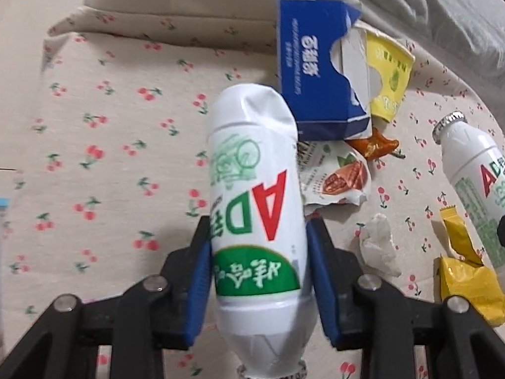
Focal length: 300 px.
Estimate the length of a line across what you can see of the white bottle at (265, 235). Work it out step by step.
True size ≈ 3.2 cm
Edges: (211, 240), (305, 232)
Size in pixels = √((305 - 211)² + (240 - 232)²) = 94 px
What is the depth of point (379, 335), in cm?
5.7
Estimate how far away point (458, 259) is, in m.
0.217
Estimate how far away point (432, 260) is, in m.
0.219
